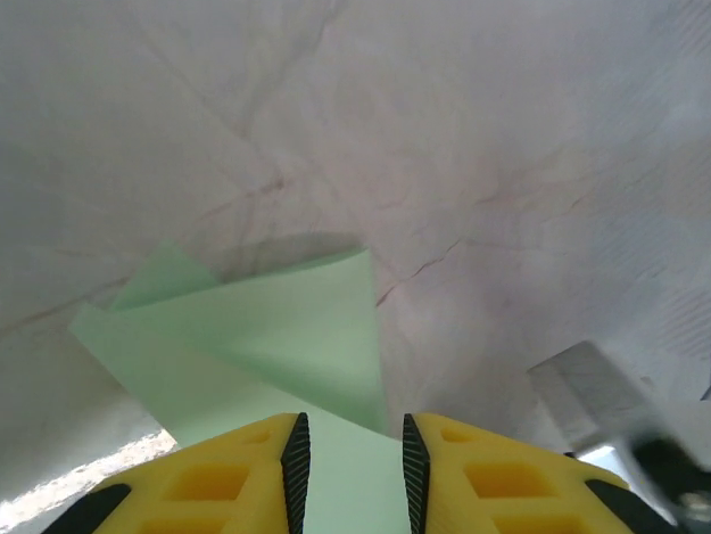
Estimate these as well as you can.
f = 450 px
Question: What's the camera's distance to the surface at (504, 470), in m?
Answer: 0.071 metres

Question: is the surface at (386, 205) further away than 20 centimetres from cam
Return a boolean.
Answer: False

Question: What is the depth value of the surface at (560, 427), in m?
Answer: 0.123 metres

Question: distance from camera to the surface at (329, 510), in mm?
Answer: 150 millimetres

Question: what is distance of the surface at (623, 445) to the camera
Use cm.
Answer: 10.9 centimetres

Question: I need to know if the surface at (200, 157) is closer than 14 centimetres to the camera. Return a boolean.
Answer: True

